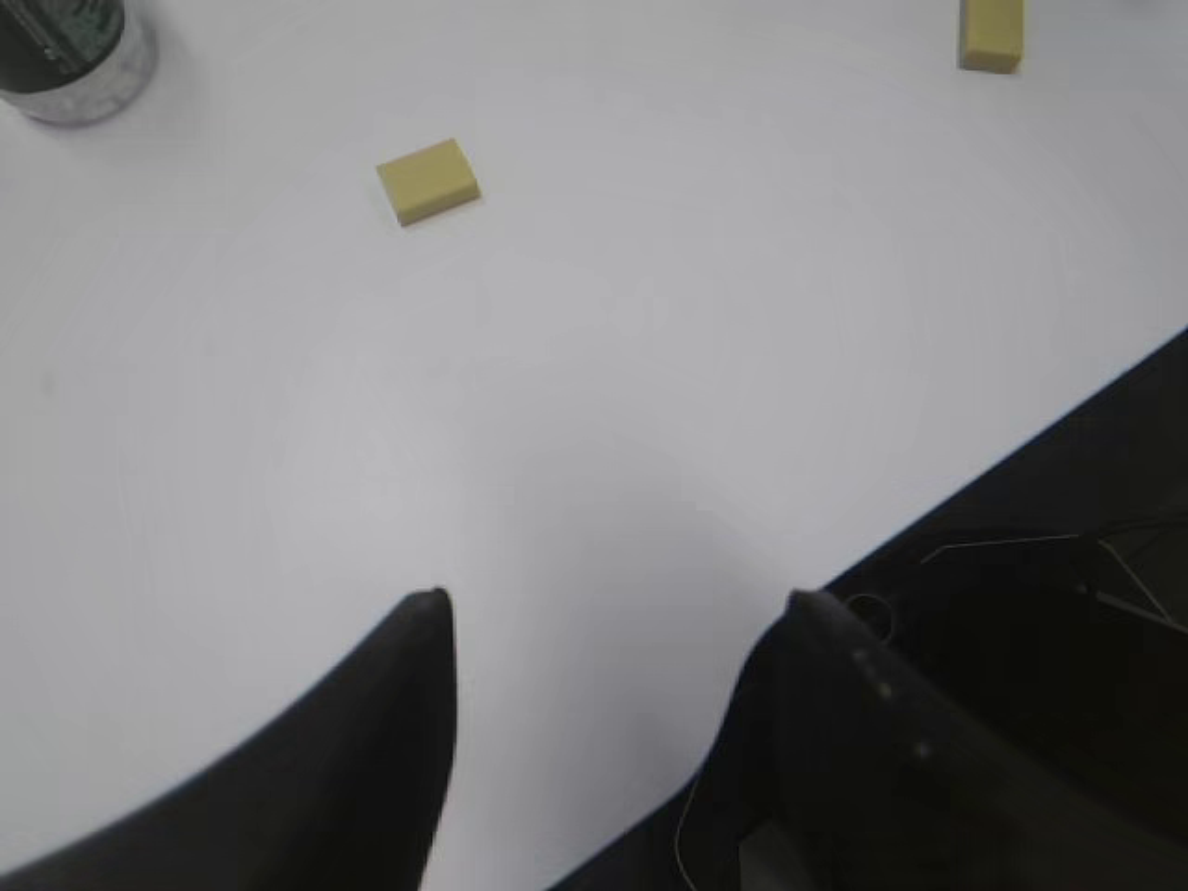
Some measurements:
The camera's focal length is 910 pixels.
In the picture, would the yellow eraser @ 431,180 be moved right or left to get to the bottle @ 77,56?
Left.
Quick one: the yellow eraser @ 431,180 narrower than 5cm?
Yep.
